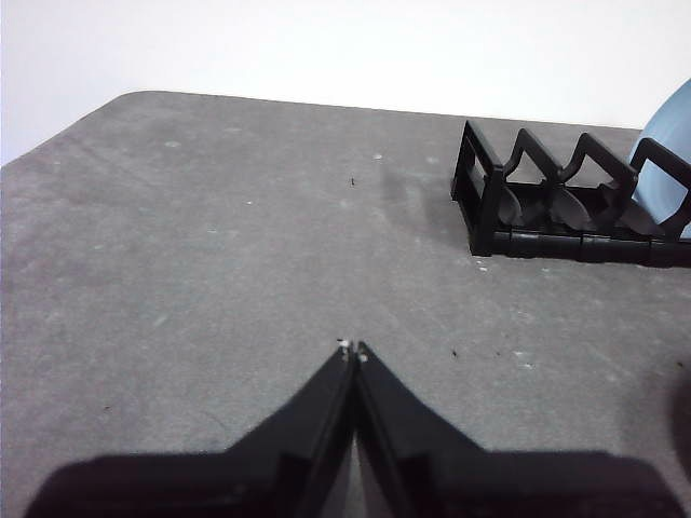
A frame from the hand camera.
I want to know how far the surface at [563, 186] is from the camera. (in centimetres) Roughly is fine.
41 centimetres
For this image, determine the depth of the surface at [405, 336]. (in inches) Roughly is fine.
12 inches
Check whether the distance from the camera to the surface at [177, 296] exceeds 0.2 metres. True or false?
true
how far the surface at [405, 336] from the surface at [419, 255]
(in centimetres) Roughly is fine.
10 centimetres
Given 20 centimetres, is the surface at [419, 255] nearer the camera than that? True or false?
false
